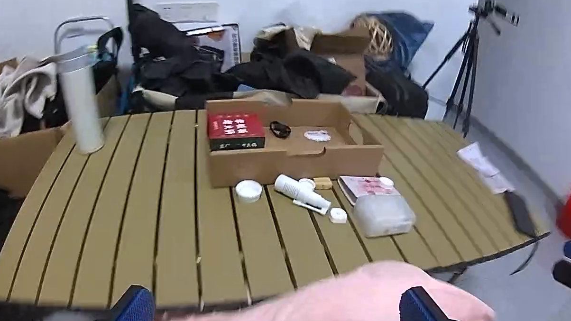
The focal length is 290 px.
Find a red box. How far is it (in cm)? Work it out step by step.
Location: (236, 131)
Opposite edges: (207, 132), (264, 131)
Size in the image = √((264 - 207)² + (132 - 131)²) = 57 px
Real size ≈ 11.0 cm
Depth = focal length × real size / size in the image = 290 × 11.0 / 57 = 56.0 cm
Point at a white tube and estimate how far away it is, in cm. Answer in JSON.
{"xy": [301, 191], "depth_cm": 45.2}
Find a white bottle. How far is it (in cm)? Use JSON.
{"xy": [81, 111], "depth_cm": 45.3}
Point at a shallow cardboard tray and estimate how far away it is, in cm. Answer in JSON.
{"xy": [297, 165], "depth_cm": 48.1}
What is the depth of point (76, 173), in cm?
46.3
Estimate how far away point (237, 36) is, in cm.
97.8
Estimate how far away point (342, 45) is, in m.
0.81
